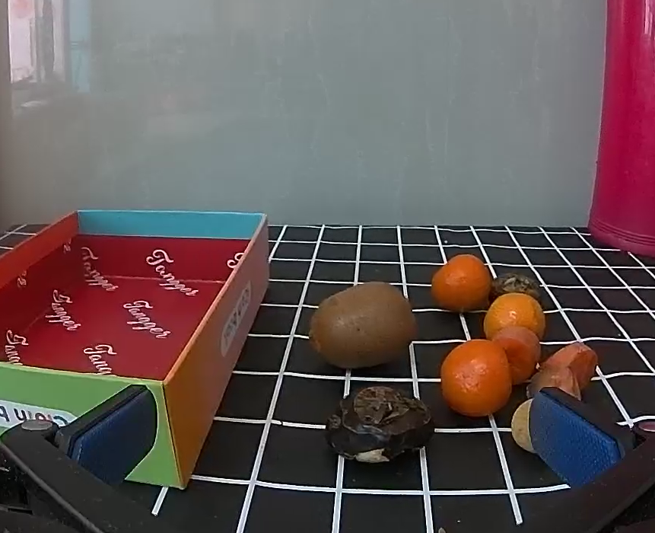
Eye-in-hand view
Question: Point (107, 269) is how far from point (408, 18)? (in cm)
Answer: 39.8cm

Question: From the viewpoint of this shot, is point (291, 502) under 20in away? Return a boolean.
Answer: true

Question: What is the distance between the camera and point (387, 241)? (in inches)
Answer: 22.1in

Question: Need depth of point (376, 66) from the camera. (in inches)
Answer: 23.1in

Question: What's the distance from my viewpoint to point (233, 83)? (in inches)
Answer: 23.7in

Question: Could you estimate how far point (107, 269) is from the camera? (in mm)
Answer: 466mm

